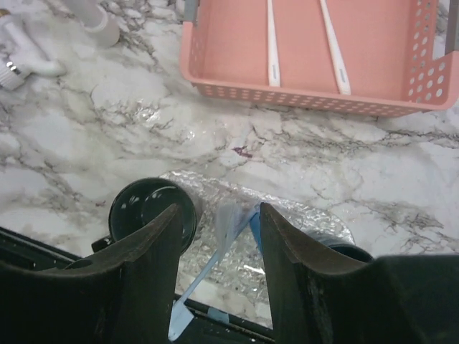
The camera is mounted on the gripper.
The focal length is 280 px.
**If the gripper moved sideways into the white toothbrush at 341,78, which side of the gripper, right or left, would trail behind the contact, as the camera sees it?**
left

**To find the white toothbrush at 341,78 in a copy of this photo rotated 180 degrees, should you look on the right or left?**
left

